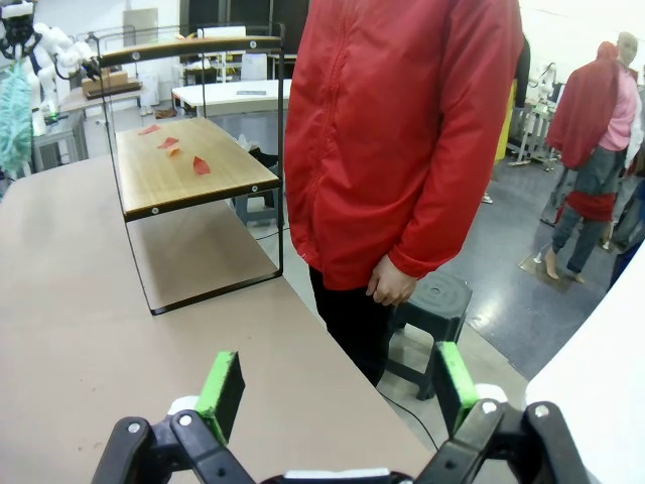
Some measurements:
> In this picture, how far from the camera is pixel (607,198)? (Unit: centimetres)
about 169.1 centimetres
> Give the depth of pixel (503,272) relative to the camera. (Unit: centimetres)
about 217.0 centimetres
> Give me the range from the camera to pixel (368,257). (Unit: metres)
about 0.605 metres
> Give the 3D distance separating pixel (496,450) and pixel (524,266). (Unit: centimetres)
about 254.0 centimetres
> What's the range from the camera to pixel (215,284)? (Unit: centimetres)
about 53.3 centimetres
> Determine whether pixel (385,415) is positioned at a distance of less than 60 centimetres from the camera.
yes
